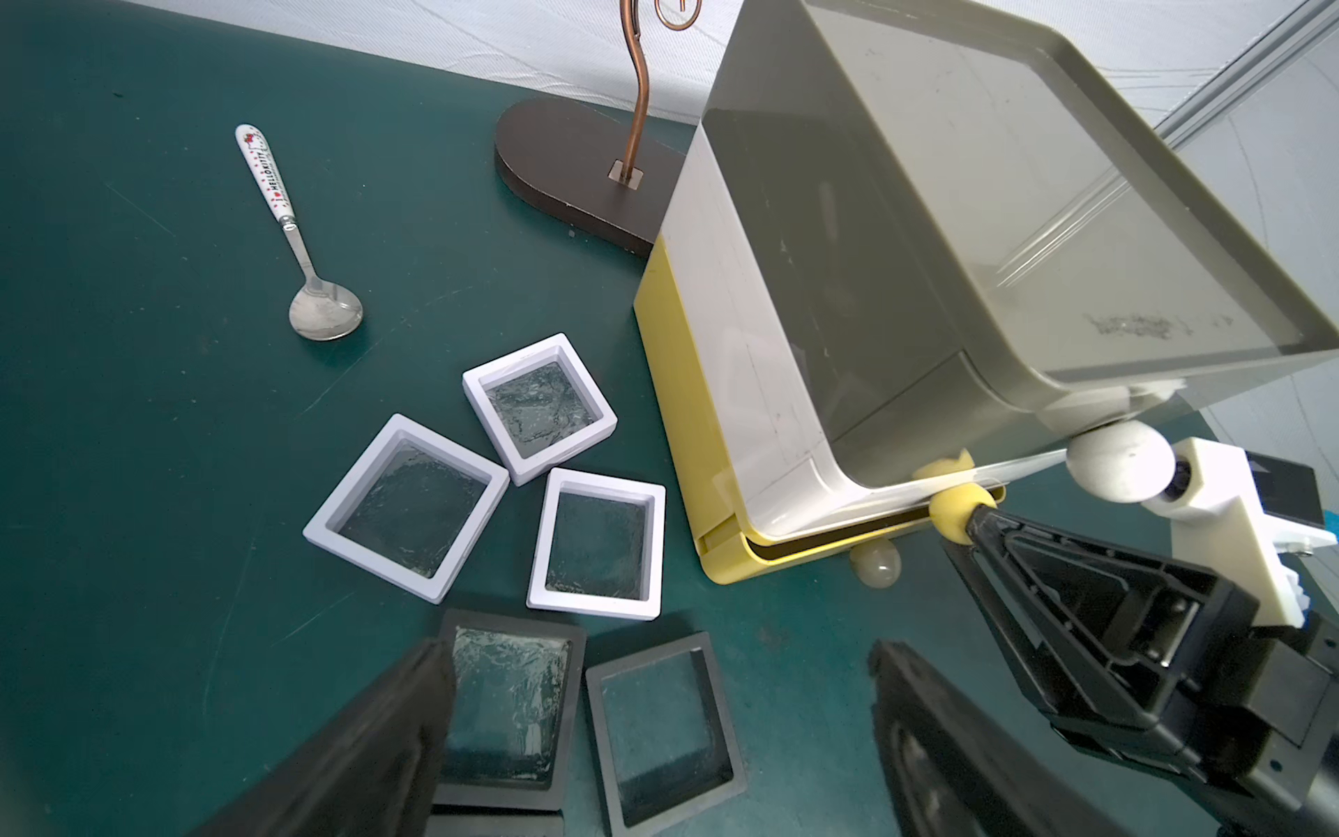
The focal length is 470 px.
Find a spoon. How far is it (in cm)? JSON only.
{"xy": [323, 312], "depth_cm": 26.9}
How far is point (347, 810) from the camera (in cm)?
7.3
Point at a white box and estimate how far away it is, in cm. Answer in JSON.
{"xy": [402, 431], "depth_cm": 25.2}
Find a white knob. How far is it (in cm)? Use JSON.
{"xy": [1118, 457], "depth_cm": 16.6}
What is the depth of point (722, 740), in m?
0.23
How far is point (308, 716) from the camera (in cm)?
20.2
